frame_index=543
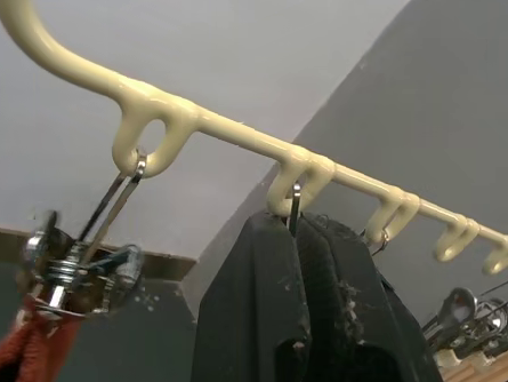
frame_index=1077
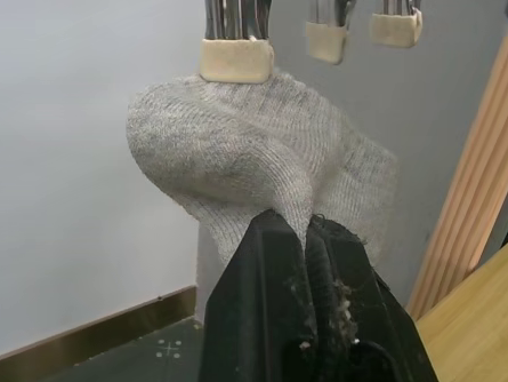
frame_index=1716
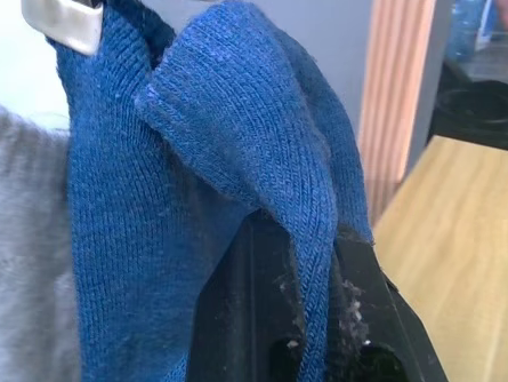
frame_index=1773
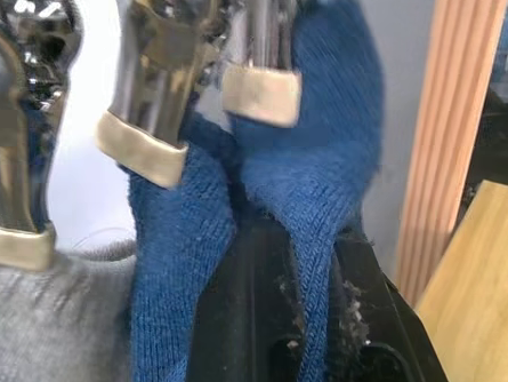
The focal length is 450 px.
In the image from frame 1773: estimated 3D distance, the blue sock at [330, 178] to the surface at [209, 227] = 2.6 centimetres
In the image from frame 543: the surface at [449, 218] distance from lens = 16.4 centimetres
